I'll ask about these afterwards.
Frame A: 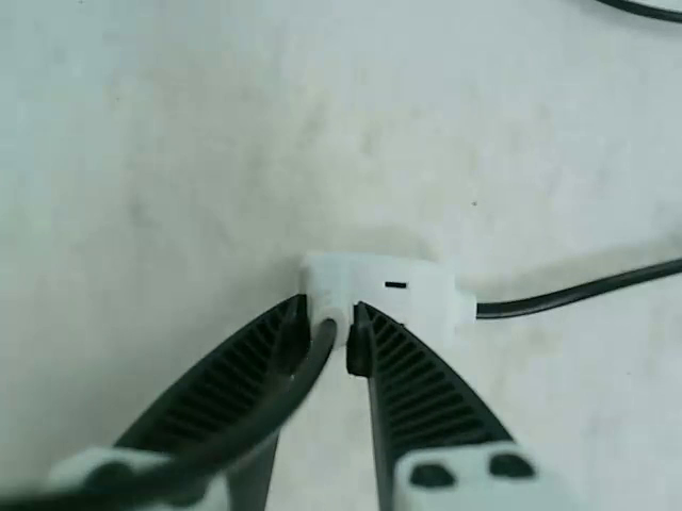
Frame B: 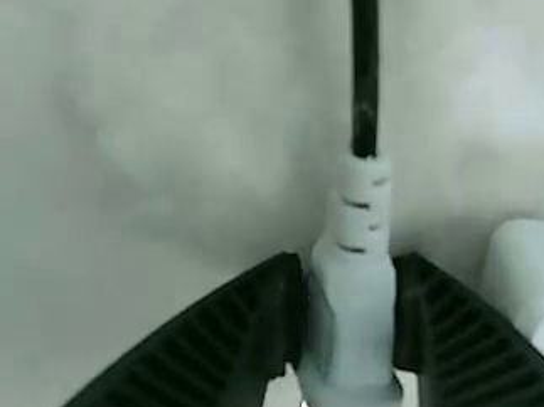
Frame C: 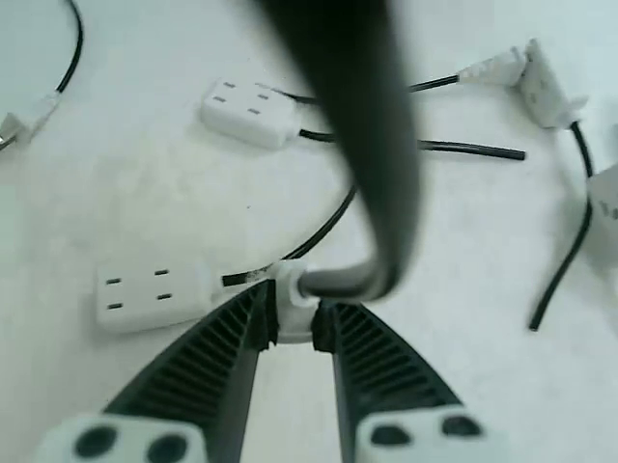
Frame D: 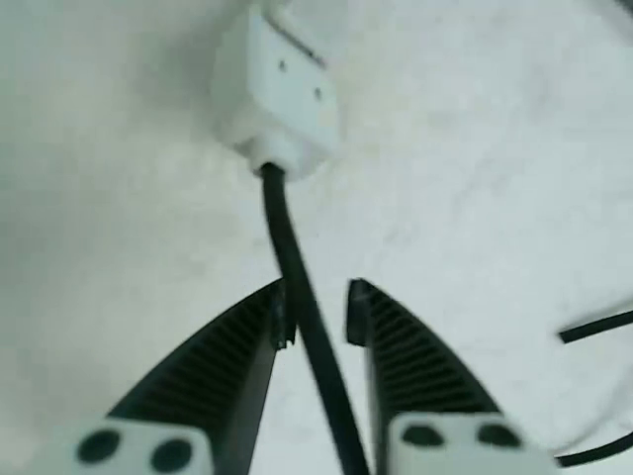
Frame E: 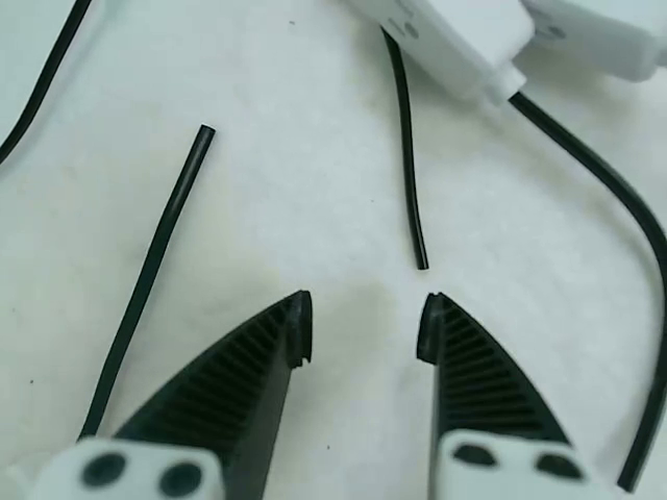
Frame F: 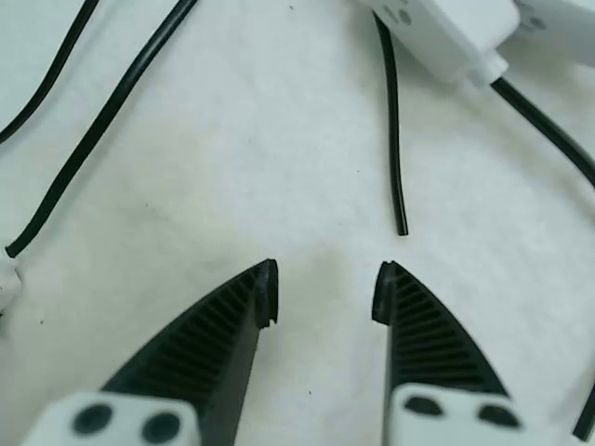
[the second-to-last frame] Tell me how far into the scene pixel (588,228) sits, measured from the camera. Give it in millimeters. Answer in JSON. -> {"answer_mm": 143}
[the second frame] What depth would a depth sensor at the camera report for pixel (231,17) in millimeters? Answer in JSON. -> {"answer_mm": 99}
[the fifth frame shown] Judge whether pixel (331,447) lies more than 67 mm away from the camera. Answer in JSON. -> {"answer": true}
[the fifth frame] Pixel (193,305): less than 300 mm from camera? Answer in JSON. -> {"answer": true}
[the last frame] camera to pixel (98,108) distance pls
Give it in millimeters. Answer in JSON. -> {"answer_mm": 178}
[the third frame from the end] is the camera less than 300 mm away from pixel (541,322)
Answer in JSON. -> {"answer": true}
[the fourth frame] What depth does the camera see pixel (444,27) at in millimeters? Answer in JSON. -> {"answer_mm": 153}
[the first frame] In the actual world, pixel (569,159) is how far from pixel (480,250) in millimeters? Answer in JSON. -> {"answer_mm": 44}
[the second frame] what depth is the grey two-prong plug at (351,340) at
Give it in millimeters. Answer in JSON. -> {"answer_mm": 112}
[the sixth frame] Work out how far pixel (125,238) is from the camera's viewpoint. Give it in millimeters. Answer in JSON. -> {"answer_mm": 174}
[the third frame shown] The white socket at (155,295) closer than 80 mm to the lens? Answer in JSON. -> {"answer": false}
